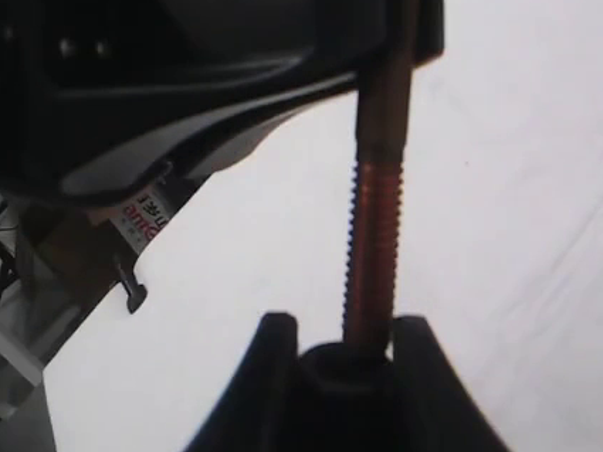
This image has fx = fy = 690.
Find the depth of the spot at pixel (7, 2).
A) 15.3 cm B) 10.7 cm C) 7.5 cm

B

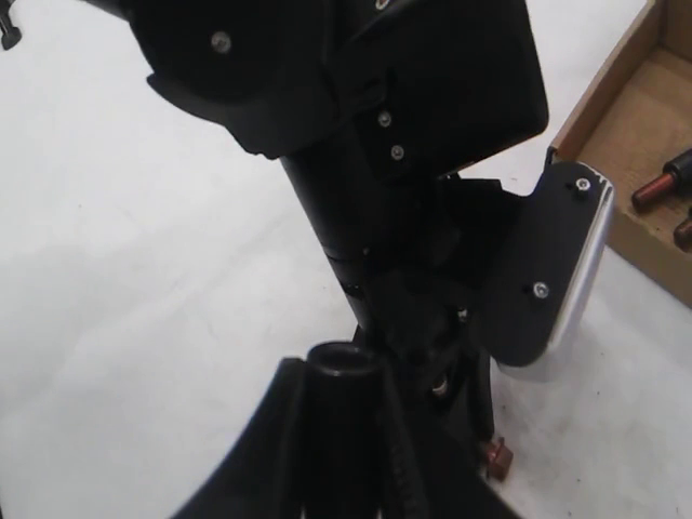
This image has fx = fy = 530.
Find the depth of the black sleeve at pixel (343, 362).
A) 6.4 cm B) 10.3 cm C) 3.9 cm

B

